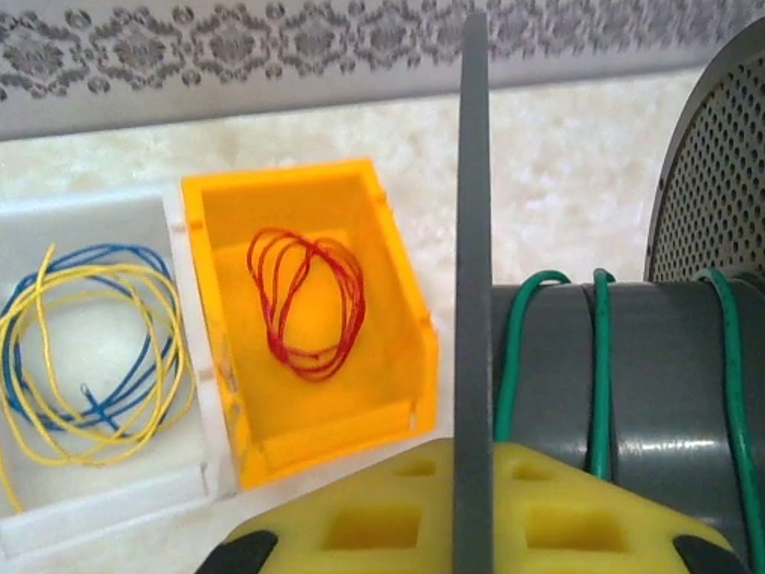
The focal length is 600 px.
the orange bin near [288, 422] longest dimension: 17.9cm
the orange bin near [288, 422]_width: 12.1cm
